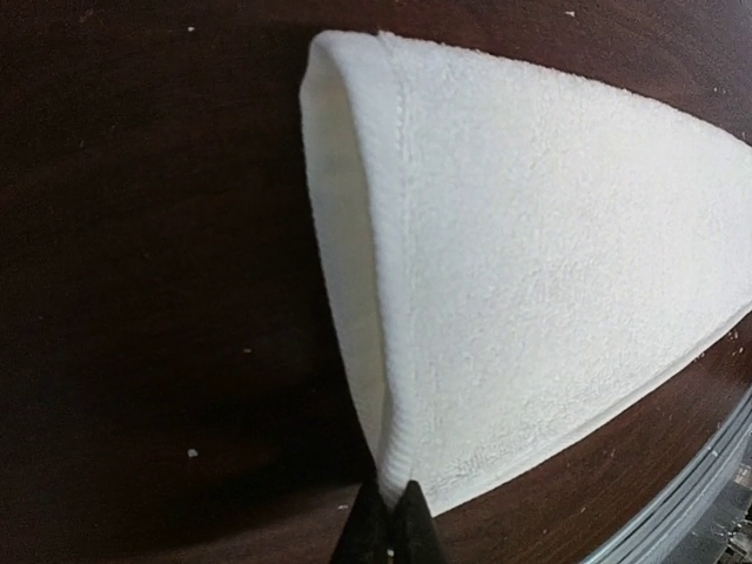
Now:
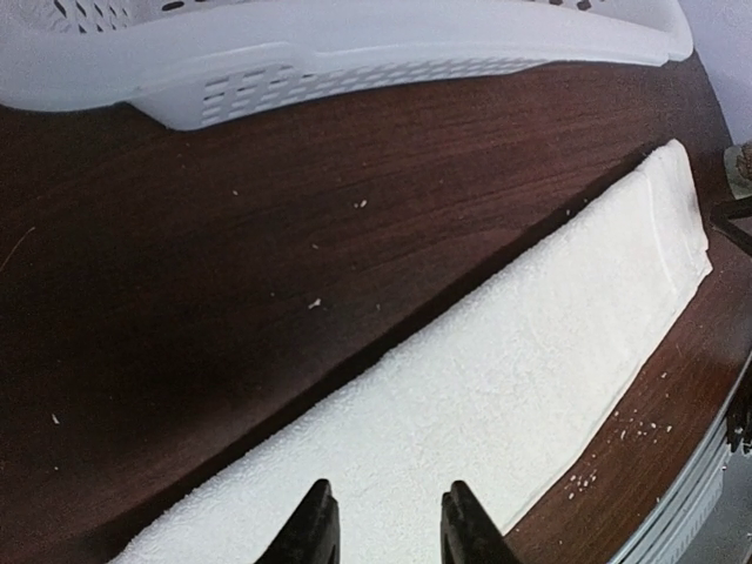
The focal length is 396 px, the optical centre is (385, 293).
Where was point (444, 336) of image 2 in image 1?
[654, 109]
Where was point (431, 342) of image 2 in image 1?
[647, 106]
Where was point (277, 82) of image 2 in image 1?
out of view
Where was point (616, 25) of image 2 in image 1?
out of view
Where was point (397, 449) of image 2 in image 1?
[617, 191]
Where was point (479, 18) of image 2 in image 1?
out of view
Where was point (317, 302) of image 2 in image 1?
[572, 14]
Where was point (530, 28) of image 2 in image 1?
out of view
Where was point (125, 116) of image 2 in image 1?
out of view
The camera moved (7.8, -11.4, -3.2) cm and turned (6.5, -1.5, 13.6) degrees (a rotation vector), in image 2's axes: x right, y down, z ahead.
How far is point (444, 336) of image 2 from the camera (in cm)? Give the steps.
Match in image 1: (654, 109)
Lens distortion: too large to triangulate
Estimated depth ≈ 17.6 cm
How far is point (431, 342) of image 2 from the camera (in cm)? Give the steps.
Match in image 1: (647, 106)
Lens distortion: too large to triangulate
Estimated depth ≈ 17.3 cm
